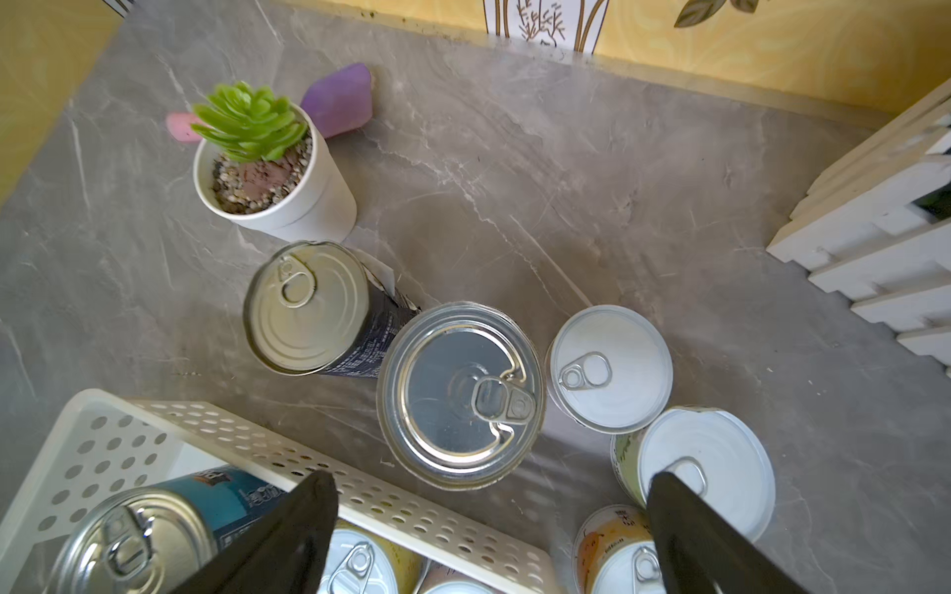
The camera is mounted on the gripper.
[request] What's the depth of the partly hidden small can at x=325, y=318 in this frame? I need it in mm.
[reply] Around 190 millimetres.
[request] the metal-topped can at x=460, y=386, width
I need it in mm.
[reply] About 86 millimetres.
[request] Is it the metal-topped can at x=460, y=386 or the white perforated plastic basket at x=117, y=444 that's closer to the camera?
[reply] It looks like the metal-topped can is nearer.
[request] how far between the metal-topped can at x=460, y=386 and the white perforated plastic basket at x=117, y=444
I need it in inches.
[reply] Best guess: 10.4 inches.
